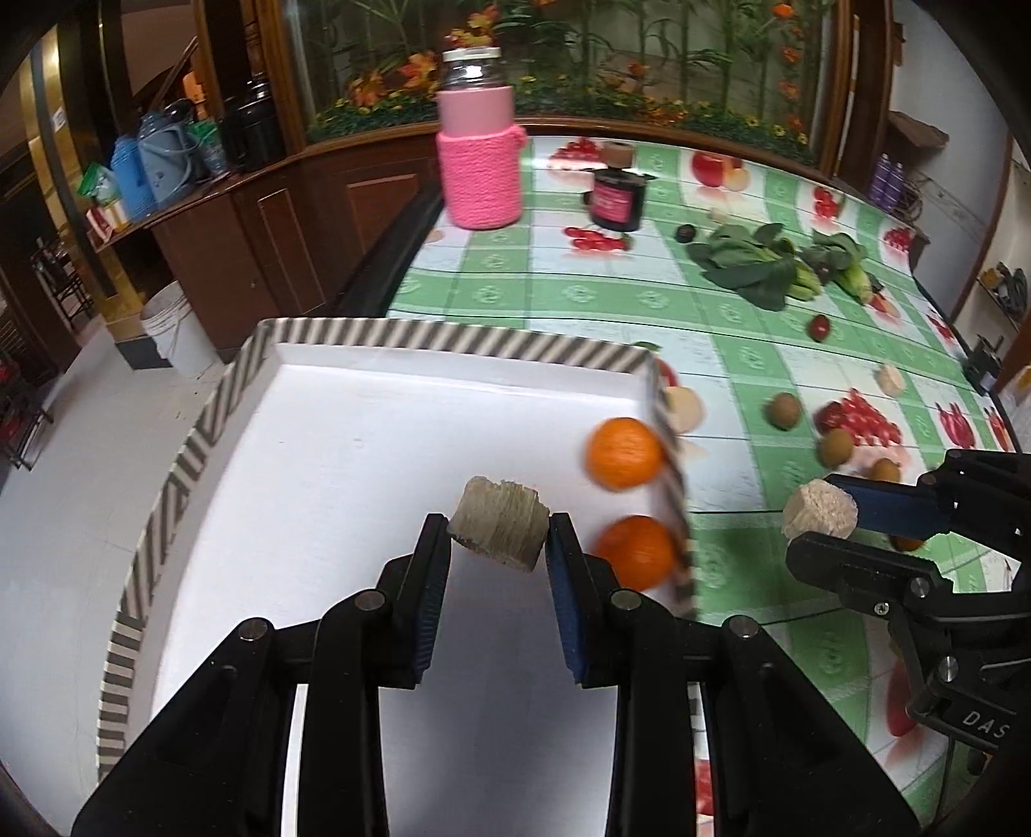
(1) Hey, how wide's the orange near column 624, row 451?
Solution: About 3.4 cm, judging by the image.
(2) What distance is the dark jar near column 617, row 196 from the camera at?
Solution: It's about 32.5 cm away.
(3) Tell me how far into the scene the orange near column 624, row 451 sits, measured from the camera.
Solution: Estimated at 16.4 cm.
